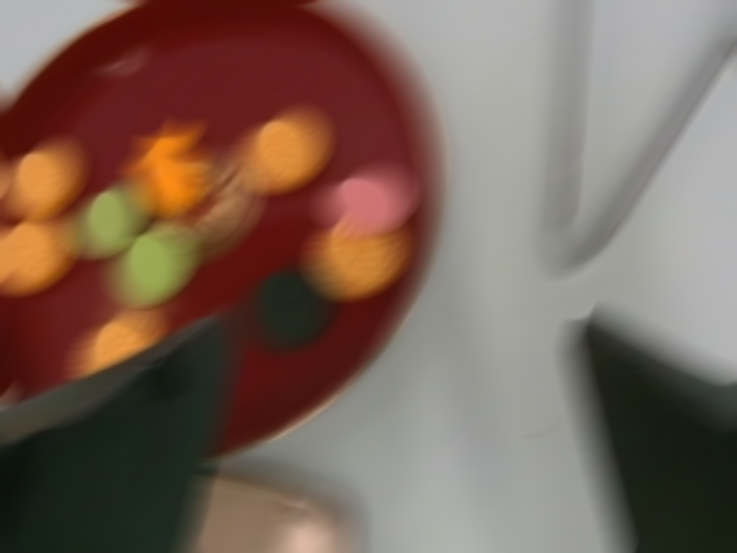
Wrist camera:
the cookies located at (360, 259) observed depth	335 mm.
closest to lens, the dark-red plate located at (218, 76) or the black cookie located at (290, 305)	The black cookie.
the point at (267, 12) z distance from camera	395 mm.
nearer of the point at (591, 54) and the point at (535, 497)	The point at (535, 497).
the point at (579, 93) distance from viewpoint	350 mm.
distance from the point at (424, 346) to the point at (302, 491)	100 mm.
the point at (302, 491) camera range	320 mm.
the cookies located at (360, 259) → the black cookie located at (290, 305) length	46 mm.
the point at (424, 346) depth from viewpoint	331 mm.
